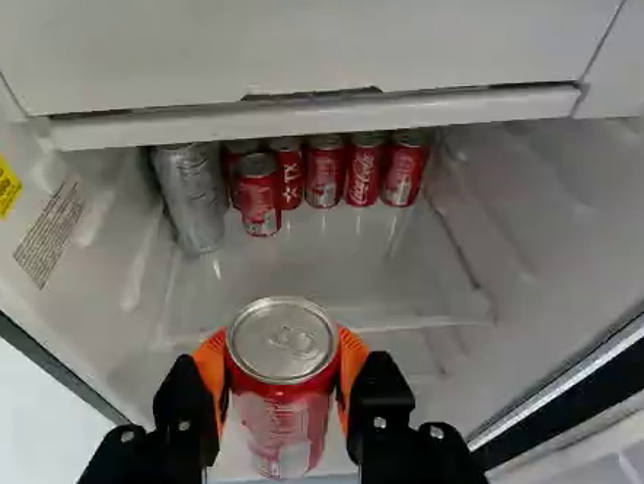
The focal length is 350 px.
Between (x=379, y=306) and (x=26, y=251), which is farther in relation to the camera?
(x=379, y=306)

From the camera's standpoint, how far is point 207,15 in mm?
173

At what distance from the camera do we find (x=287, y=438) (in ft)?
0.55

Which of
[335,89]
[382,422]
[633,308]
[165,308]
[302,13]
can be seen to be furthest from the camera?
[165,308]

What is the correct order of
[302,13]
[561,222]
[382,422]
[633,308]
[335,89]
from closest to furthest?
[382,422], [302,13], [335,89], [633,308], [561,222]

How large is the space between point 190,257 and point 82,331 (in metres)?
0.26

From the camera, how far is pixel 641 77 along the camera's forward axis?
9.38 inches

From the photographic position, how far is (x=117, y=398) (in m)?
0.29

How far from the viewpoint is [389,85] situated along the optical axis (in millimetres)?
219

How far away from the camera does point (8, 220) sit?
7.03 inches

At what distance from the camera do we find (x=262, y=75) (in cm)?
20.0

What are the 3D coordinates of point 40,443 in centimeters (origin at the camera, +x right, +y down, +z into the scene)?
(-57.3, 40.9, 60.0)

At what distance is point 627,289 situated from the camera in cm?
26.5

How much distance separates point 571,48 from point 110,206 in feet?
1.12

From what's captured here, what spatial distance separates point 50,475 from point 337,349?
776 millimetres

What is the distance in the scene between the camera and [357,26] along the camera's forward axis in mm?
192

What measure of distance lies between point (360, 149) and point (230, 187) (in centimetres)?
18.0

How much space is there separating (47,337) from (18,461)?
2.179 ft

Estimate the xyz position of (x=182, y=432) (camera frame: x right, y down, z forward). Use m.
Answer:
(-0.048, 0.067, 0.110)

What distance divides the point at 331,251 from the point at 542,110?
1.442ft

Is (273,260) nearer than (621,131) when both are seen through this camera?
No

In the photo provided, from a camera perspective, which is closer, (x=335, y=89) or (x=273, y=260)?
(x=335, y=89)

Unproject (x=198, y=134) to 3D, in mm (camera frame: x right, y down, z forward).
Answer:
(-79, -68, 224)
